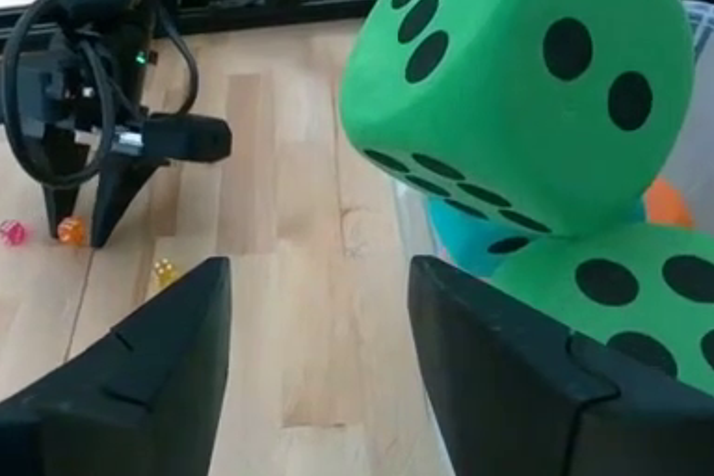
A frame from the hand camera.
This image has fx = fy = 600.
[INFO] the foam dice located at (517, 75) alignment move from the gripper axis: 53 mm to the right, 27 mm up
[INFO] remaining stroke from fingertips to the foam dice located at (517, 75): 56 mm
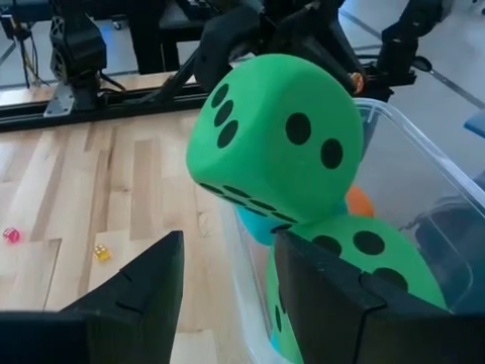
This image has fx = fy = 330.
[INFO] the tiny yellow die located at (101, 251) alignment move from the gripper axis: 132 mm to the left, 155 mm down
[INFO] remaining stroke from fingertips to the tiny yellow die located at (101, 251): 247 mm
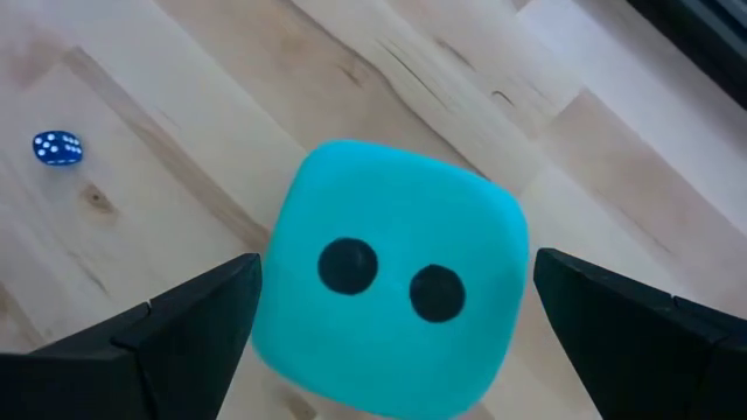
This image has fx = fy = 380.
[INFO] the teal die located at (398, 256) alignment move from the gripper axis: 2 mm to the left, 2 mm up
[INFO] remaining stroke from fingertips to the teal die located at (398, 256): 7 mm
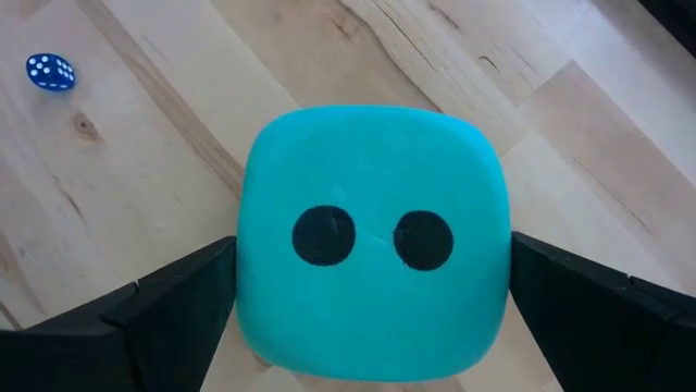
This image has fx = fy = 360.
[INFO] the teal die located at (373, 235) alignment move from the gripper axis: 3 mm to the left, 9 mm up
